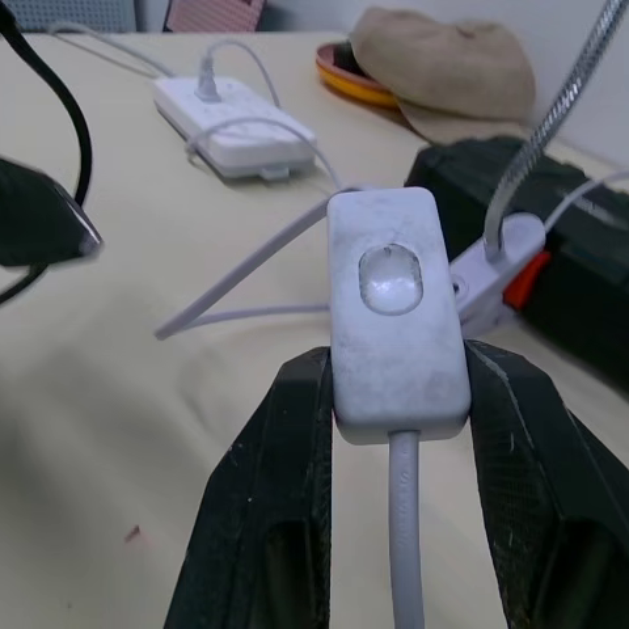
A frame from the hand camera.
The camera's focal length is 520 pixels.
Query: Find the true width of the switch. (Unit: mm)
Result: 12 mm.
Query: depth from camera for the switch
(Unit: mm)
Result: 98 mm.
